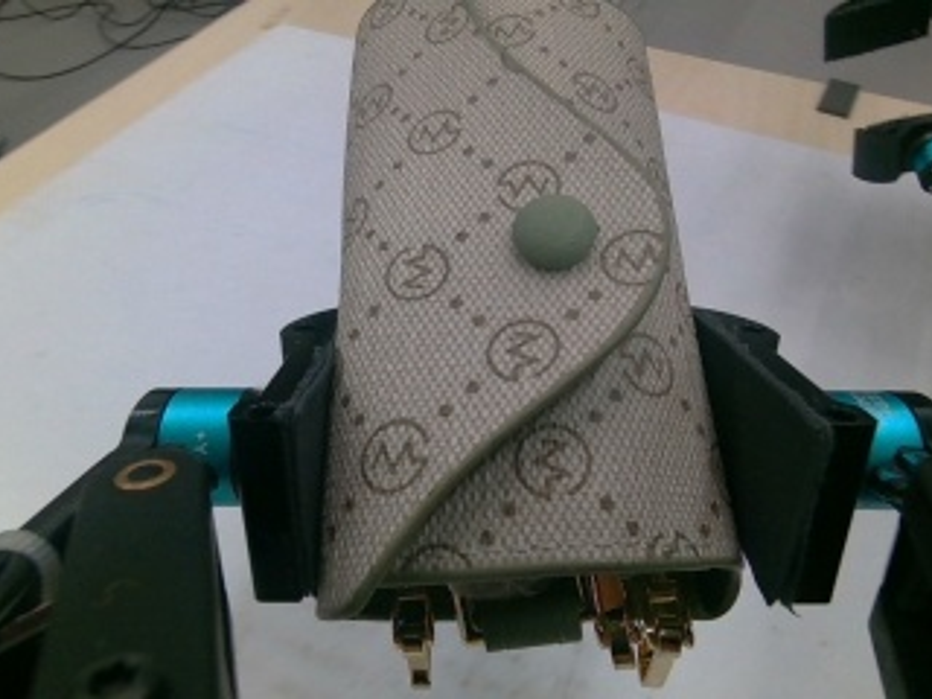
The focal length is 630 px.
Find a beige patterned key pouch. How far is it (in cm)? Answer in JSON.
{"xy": [522, 455], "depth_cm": 8.0}
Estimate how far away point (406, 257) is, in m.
0.089
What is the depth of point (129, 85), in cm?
44.0
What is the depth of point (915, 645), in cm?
6.9
